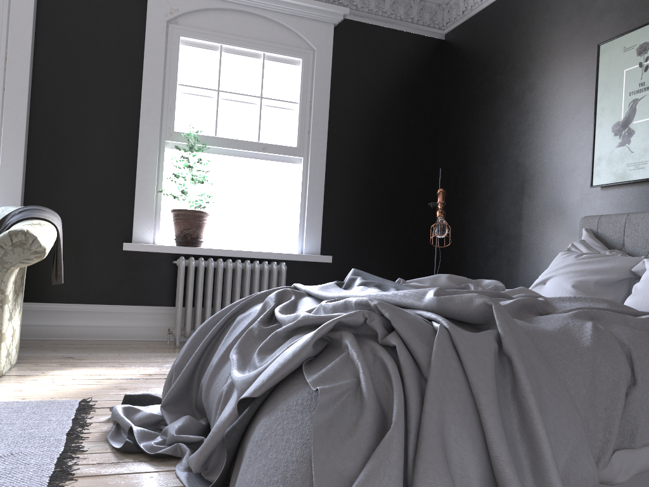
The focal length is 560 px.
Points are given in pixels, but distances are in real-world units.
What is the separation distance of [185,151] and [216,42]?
3.79ft

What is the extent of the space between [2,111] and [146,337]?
2353mm

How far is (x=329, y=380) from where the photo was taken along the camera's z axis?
5.28 ft

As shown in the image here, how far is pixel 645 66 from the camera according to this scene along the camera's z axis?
12.5 ft

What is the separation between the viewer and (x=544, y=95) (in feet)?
15.8

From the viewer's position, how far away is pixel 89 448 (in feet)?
7.83

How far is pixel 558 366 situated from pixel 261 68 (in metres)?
4.63

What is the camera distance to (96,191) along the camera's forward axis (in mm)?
5204

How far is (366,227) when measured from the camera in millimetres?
6121

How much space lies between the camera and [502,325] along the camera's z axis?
169 centimetres

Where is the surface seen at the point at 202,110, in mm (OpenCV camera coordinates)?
(-1181, -1394, 5439)

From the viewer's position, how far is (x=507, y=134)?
5245mm

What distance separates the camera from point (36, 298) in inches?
199

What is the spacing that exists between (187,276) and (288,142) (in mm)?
1686

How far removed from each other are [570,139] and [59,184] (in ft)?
14.5

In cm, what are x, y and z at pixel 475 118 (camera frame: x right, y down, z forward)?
(154, -140, 576)

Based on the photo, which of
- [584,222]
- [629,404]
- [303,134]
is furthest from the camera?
[303,134]

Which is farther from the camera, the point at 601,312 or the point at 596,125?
the point at 596,125

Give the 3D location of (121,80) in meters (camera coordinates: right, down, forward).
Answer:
(-1.91, -1.63, 5.27)

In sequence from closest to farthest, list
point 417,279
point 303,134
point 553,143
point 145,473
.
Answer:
point 145,473 → point 417,279 → point 553,143 → point 303,134

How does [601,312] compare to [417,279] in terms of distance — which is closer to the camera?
[601,312]

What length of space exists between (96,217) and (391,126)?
10.6 ft
